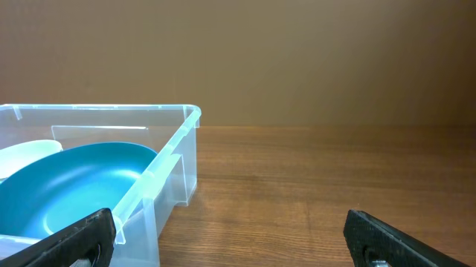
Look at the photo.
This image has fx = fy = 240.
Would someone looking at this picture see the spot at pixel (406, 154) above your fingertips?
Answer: yes
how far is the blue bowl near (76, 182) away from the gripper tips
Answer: 36.9 cm
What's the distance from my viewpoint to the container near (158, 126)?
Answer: 40.1 cm
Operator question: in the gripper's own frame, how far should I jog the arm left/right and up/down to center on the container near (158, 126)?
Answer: left 13.1 cm and down 8.6 cm
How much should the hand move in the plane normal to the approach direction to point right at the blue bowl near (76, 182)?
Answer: left 24.6 cm and down 15.1 cm
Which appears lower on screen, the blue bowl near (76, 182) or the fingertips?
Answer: the fingertips
